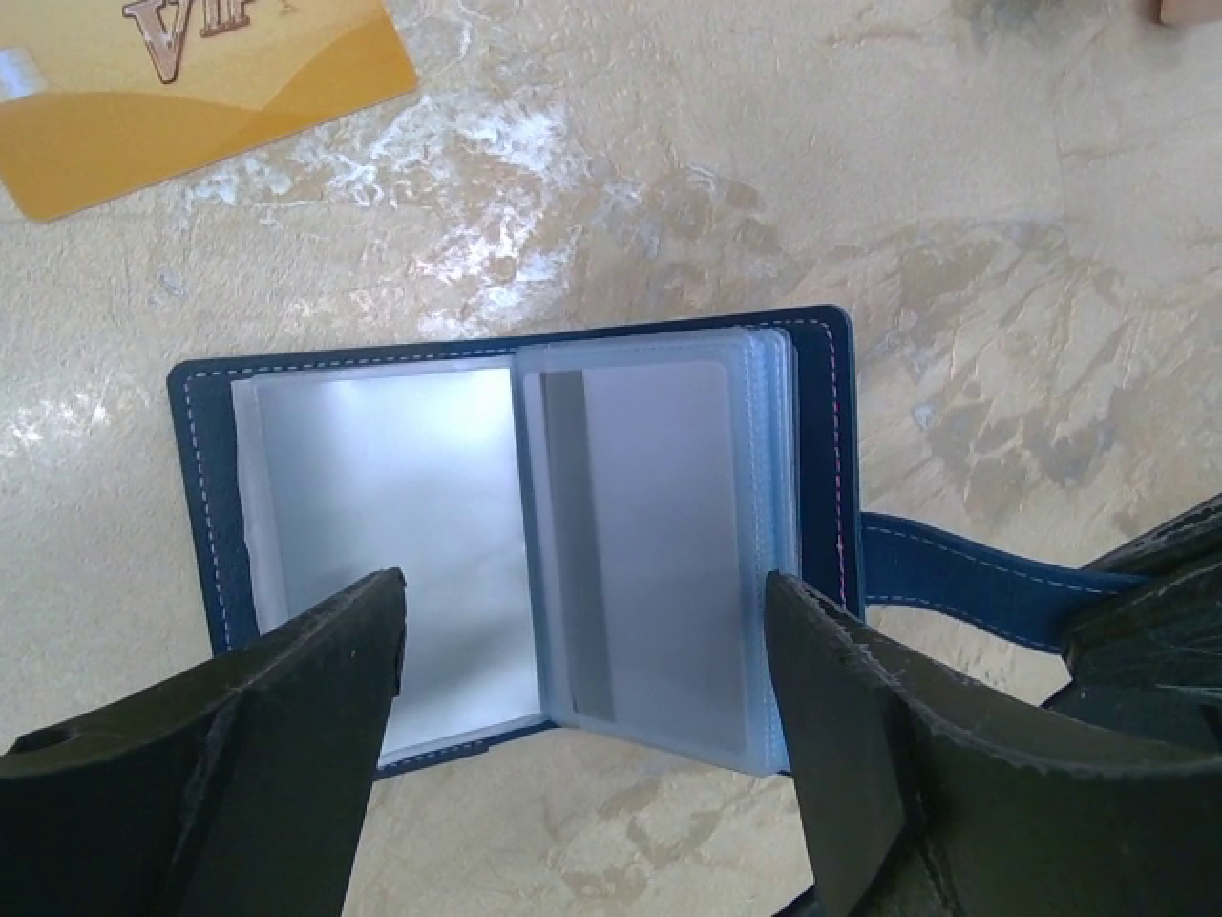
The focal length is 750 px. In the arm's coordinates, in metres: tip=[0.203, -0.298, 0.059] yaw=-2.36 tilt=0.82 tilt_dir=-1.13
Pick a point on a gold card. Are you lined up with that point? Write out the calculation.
Gold card: pixel (125, 94)
Spot straight below the gripper: (542, 557)
Gap right in the picture ~ -0.085 m
Gap up in the picture ~ 0.099 m
Picture right, in the arm's axes = (cos(yaw), sin(yaw)) = (cos(-2.36), sin(-2.36)) = (-0.710, -0.704)
Picture up, in the arm's axes = (-sin(yaw), cos(yaw)) = (0.704, -0.710)
Move = gap right * picture right + gap up * picture up = -0.085 * (-0.710, -0.704) + 0.099 * (0.704, -0.710) = (0.130, -0.010) m
New position = tip + move = (0.203, -0.298) + (0.130, -0.010) = (0.333, -0.308) m
Length of the move = sqrt(0.130**2 + (-0.010)**2) = 0.130 m
Lined up (within 0.02 m)? 0.130 >= 0.02, so no
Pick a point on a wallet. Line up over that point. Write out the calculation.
Wallet: pixel (587, 497)
Spot straight below the gripper: (542, 557)
Gap right in the picture ~ 0.008 m
Gap up in the picture ~ 0.015 m
Picture right, in the arm's axes = (cos(yaw), sin(yaw)) = (cos(-2.36), sin(-2.36)) = (-0.710, -0.704)
Picture up, in the arm's axes = (-sin(yaw), cos(yaw)) = (0.704, -0.710)
Move = gap right * picture right + gap up * picture up = 0.008 * (-0.710, -0.704) + 0.015 * (0.704, -0.710) = (0.005, -0.016) m
New position = tip + move = (0.203, -0.298) + (0.005, -0.016) = (0.208, -0.314) m
Length of the move = sqrt(0.005**2 + (-0.016)**2) = 0.017 m
Lined up before the move (within 0.02 m)? 0.017 < 0.02, so yes
